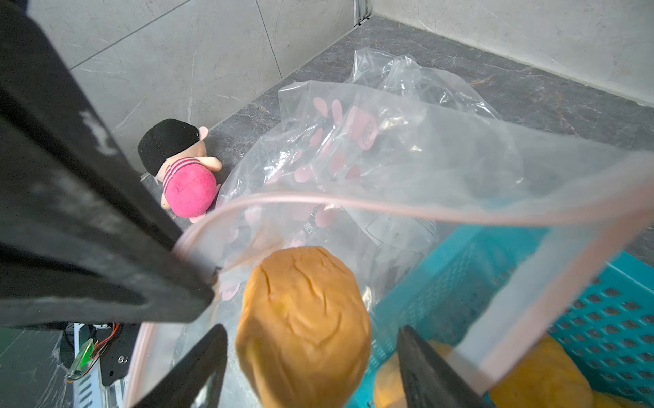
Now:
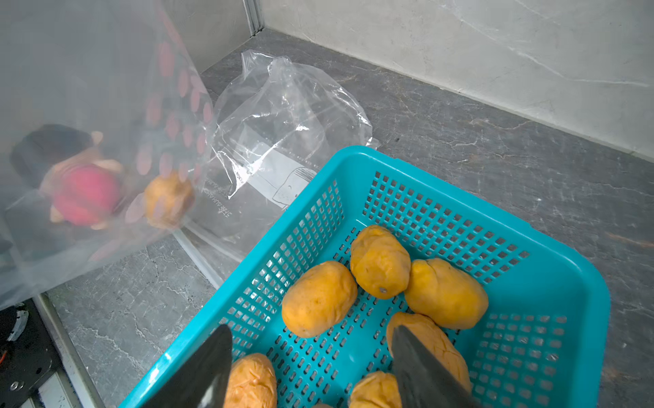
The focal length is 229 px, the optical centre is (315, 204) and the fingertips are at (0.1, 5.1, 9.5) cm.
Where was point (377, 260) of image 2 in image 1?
[540, 388]
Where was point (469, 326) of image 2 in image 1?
out of view
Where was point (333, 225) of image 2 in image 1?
[450, 289]
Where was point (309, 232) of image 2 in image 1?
[423, 303]
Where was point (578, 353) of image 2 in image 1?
out of view
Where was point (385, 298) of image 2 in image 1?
out of view
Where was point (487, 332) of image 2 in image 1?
out of view
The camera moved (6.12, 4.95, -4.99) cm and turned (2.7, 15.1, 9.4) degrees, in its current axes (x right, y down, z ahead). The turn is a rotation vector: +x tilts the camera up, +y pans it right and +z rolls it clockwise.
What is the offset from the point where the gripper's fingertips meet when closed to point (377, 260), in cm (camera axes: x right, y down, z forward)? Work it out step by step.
Same point in image 1: (540, 388)
Lens distortion: small
Without the rotation = (540, 388) rotated by (-2.7, -15.1, -9.4) degrees = (470, 339)
Shift in x = 470 − 377 = 93 px
Pixels from centre = 470 − 315 = 155 px
Depth = (focal length × move right − pixels from centre × move ahead) / shift = (229 × 6.12 − 155 × (-4.99)) / 93 = (1401.48 − (-773.45)) / 93 = 2174.93 / 93 = 23.4 cm
Right of the camera ≈ 6.3 cm
Down from the camera ≈ 5.4 cm
From the fingertips = (right, down, depth) − fingertips = (6.3, 5.4, 23.4) − (0.1, 5.1, 9.5) = (6.2, 0.3, 13.9) cm
Would the fingertips close on that exact spot? no
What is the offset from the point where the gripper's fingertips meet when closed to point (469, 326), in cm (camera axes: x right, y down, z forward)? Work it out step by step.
Same point in image 1: out of view, so can't triangulate
Estimated depth ≈ 22.8 cm
Right of the camera ≈ 15.4 cm
Down from the camera ≈ 11.4 cm
From the fingertips = (right, down, depth) − fingertips = (15.4, 11.4, 22.8) − (0.1, 5.1, 9.5) = (15.3, 6.3, 13.3) cm
Would the fingertips close on that exact spot? no
